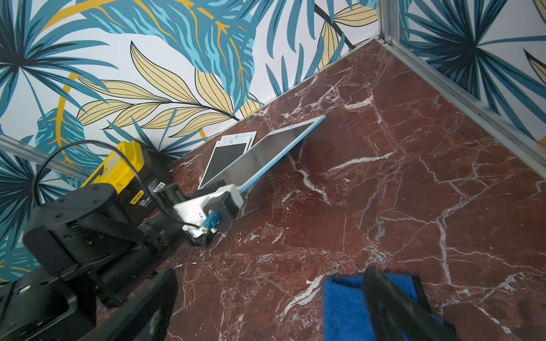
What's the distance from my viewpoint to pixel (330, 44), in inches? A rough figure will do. Around 23 in
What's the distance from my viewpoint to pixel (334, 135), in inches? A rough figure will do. Around 18 in
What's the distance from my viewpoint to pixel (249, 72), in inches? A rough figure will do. Around 24 in
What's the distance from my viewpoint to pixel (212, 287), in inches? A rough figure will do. Around 17 in
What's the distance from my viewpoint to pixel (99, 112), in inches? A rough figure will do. Around 25 in
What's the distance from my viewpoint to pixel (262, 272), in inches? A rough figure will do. Around 15 in
